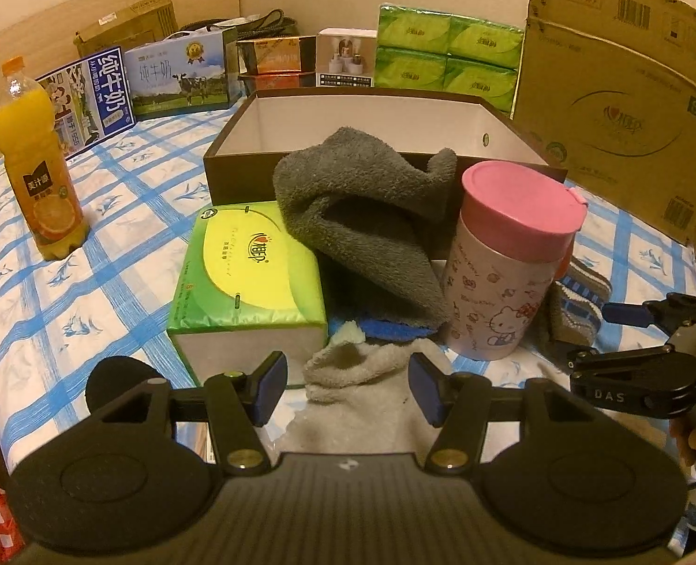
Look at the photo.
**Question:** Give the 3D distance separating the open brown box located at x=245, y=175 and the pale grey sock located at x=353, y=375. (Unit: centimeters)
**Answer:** 18.3 cm

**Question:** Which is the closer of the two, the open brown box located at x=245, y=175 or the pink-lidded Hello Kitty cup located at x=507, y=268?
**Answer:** the pink-lidded Hello Kitty cup

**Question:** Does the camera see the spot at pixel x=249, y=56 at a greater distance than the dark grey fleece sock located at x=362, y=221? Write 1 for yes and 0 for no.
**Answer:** 1

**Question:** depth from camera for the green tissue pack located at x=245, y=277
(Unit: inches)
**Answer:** 8.5 in

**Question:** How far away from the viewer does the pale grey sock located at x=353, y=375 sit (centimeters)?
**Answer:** 23.2 cm

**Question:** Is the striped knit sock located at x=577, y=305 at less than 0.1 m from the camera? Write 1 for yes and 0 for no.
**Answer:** 0

